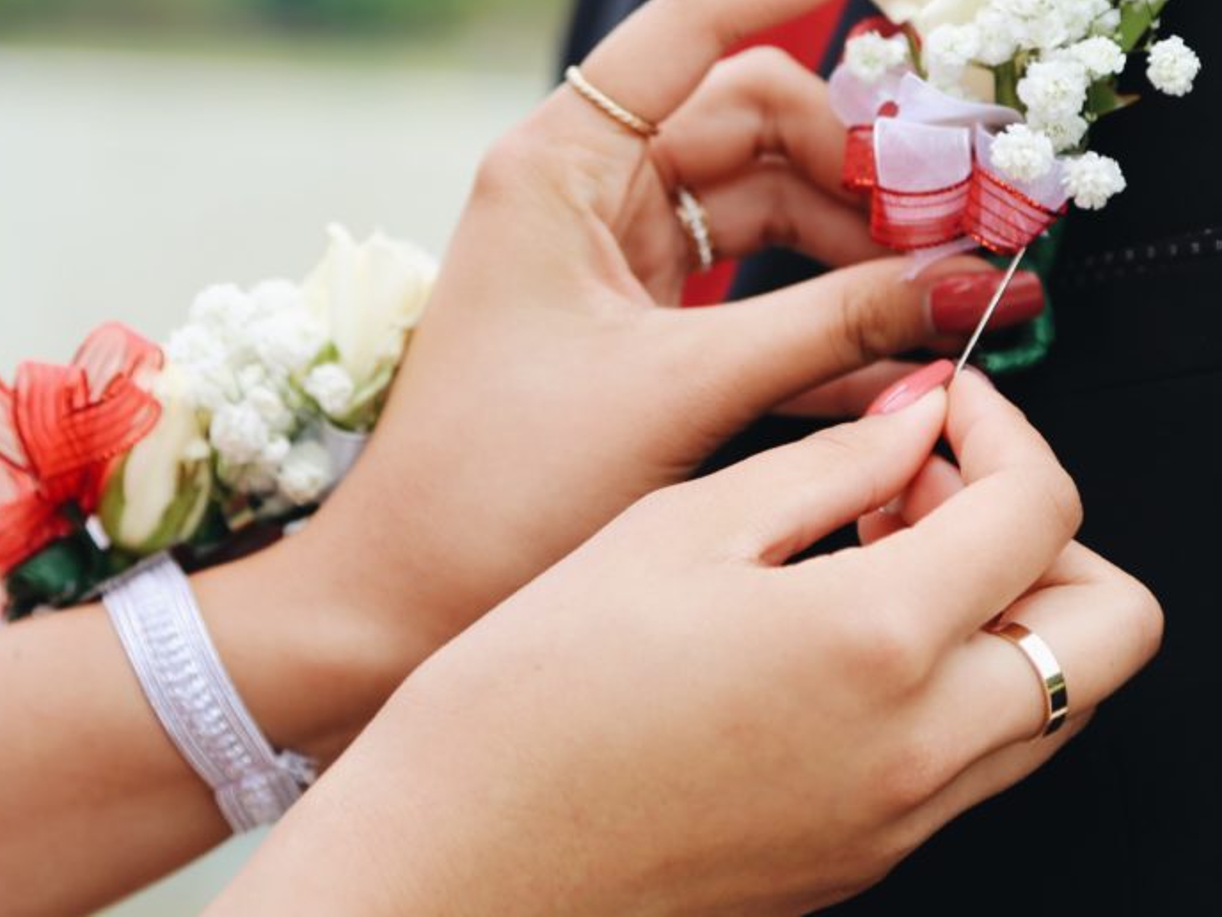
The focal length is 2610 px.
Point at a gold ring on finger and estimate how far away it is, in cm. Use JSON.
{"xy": [1041, 672], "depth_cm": 38.7}
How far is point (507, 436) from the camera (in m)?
0.448
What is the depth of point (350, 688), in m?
0.464
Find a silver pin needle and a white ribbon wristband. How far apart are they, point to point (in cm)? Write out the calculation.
Silver pin needle: pixel (990, 310), depth ≈ 42.7 cm
White ribbon wristband: pixel (199, 695), depth ≈ 46.7 cm
Offset in the image plane ≈ 15.5 cm
Depth offset = 46.7 − 42.7 = 4.0 cm
Straight-line distance = √(offset in the image plane² + depth offset²) = √(15.5² + 4.0²) = 16.0 cm
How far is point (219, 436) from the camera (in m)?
0.474
